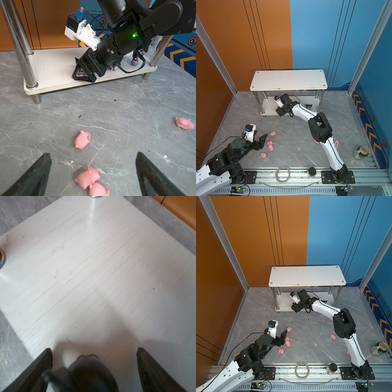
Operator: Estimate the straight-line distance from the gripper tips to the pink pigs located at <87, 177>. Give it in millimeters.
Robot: 162 mm.
